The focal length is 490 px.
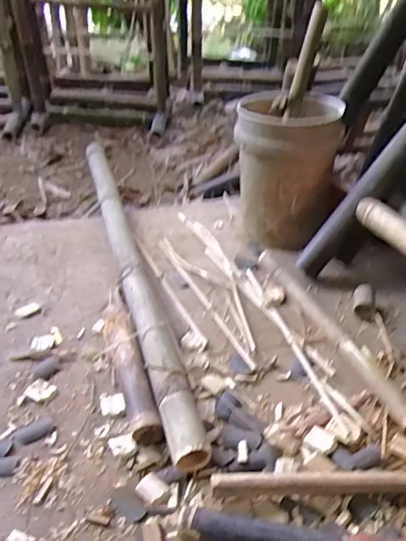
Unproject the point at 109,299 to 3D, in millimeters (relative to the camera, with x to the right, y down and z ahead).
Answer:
(-233, 80, 1275)

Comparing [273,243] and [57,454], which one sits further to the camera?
[273,243]

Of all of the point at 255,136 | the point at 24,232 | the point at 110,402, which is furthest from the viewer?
the point at 24,232

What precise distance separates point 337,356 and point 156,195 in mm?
1333

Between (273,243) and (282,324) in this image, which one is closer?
(282,324)

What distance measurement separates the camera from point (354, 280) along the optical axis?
4.521ft

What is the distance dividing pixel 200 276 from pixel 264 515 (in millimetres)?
707

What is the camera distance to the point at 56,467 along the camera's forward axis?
86.3 centimetres

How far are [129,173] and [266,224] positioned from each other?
1100mm

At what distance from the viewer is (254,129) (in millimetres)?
1372

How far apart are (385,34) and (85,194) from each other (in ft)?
4.212

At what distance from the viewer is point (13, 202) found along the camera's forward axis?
2160mm

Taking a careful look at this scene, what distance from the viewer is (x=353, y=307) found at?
3.987 ft

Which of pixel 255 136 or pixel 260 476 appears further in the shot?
pixel 255 136

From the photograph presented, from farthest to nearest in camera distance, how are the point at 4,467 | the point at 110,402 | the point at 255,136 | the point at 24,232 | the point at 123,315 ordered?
the point at 24,232 > the point at 255,136 > the point at 123,315 > the point at 110,402 > the point at 4,467

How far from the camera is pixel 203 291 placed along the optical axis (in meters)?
1.302

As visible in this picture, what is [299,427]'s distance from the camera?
917 mm

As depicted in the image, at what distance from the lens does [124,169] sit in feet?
7.937

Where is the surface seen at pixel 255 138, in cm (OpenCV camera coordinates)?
(14.3, -34.1, 137.6)

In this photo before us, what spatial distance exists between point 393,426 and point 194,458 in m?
0.410

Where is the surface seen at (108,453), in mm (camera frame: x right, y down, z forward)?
(-174, 340, 887)

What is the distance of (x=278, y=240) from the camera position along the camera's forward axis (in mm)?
1474

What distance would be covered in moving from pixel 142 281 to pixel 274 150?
19.58 inches
